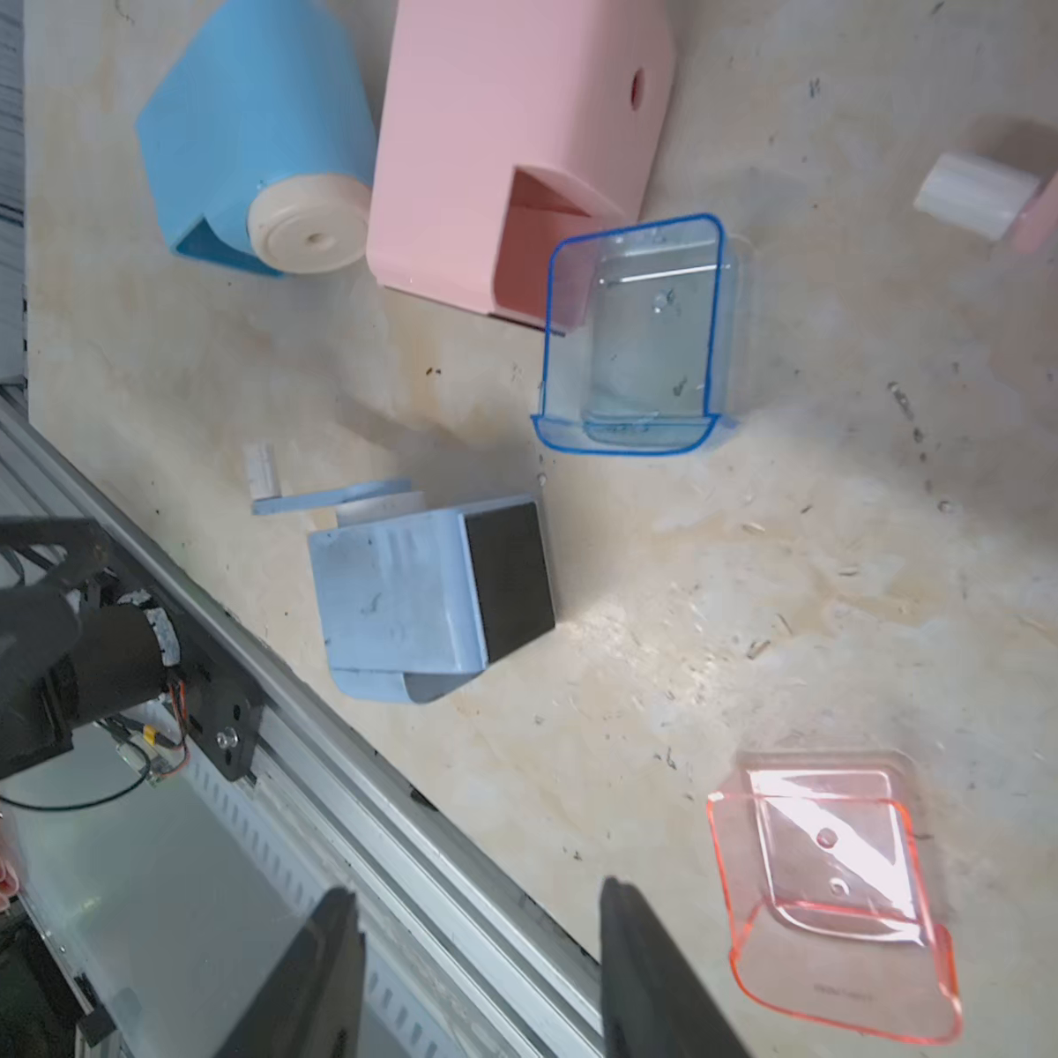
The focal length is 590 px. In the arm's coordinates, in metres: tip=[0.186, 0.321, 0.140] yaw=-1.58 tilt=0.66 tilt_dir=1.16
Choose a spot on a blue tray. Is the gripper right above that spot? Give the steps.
Blue tray: at (639, 339)
Where the gripper would land: (710, 655)
Gap right in the picture ≈ -0.030 m
Gap up in the picture ≈ 0.094 m
Picture right, in the arm's axes = (cos(yaw), sin(yaw)) = (cos(-1.58), sin(-1.58)) = (-0.009, -1.000)
Picture up, in the arm's axes = (-sin(yaw), cos(yaw)) = (1.000, -0.009)
Move = gap right × picture right + gap up × picture up = -0.030 × (-0.009, -1.000) + 0.094 × (1.000, -0.009) = (0.094, 0.029) m
New position = tip + move = (0.186, 0.321) + (0.094, 0.029) = (0.280, 0.350) m
Length of the move = √(0.094² + 0.029²) = 0.098 m
Lined up (within 0.02 m)? 0.098 ≥ 0.02, so no
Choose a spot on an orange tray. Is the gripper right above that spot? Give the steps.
Orange tray: at (840, 898)
Where the gripper would land: (710, 655)
Gap right in the picture ≈ 0.045 m
Gap up in the picture ≈ -0.065 m
Picture right, in the arm's axes = (cos(yaw), sin(yaw)) = (cos(-1.58), sin(-1.58)) = (-0.009, -1.000)
Picture up, in the arm's axes = (-sin(yaw), cos(yaw)) = (1.000, -0.009)
Move = gap right × picture right + gap up × picture up = 0.045 × (-0.009, -1.000) + (-0.065) × (1.000, -0.009) = (-0.065, -0.044) m
New position = tip + move = (0.186, 0.321) + (-0.065, -0.044) = (0.121, 0.277) m
Length of the move = √((-0.065)² + (-0.044)²) = 0.078 m
Lined up (within 0.02 m)? 0.078 ≥ 0.02, so no
